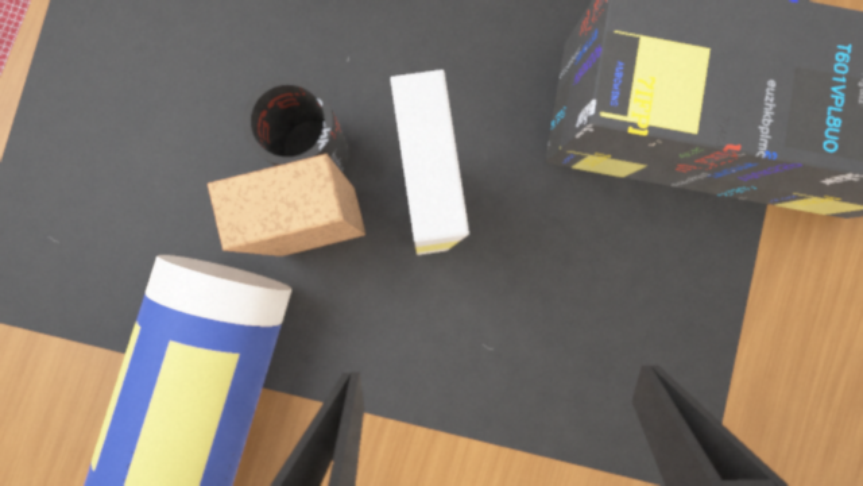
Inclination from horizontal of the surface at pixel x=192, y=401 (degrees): 23°
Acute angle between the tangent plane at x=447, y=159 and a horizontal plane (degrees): 1°
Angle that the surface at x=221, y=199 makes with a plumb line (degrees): 89°
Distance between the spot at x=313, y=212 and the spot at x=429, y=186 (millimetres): 54 mm
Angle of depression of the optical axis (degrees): 87°
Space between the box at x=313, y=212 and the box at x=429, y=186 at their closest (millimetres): 23 mm
